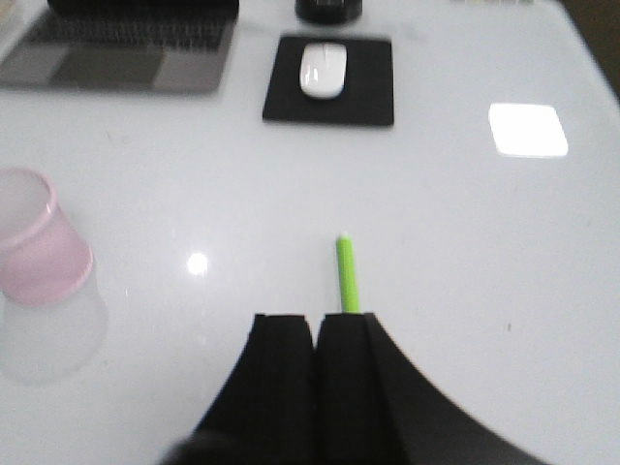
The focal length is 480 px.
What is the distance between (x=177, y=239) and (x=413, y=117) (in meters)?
0.31

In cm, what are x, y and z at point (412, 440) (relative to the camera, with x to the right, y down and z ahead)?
(1.6, 3.3, 7.2)

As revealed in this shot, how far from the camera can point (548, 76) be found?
0.62 m

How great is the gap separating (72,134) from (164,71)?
140 mm

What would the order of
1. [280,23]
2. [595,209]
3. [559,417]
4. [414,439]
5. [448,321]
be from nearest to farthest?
[414,439] → [559,417] → [448,321] → [595,209] → [280,23]

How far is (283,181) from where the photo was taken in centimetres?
51.7

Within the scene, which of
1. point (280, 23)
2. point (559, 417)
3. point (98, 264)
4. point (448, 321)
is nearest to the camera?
point (559, 417)

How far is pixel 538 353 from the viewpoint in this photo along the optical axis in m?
0.40

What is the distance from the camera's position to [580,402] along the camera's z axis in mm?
380

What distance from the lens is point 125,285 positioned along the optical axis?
44.3cm

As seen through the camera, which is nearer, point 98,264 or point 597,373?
point 597,373

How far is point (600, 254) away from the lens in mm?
463

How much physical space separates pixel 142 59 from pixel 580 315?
58.2 centimetres

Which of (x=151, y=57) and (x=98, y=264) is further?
(x=151, y=57)

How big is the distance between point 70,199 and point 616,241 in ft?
1.81

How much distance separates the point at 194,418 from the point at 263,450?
1.099 feet

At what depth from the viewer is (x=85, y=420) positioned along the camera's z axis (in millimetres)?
374

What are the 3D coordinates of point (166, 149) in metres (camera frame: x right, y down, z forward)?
(-0.160, -0.082, 0.544)

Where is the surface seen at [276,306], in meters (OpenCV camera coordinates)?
(-0.027, 0.077, 0.429)

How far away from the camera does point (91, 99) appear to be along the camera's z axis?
59.5 centimetres

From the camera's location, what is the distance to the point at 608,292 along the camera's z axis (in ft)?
1.44

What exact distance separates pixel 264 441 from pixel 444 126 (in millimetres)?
542

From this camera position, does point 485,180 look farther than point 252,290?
Yes
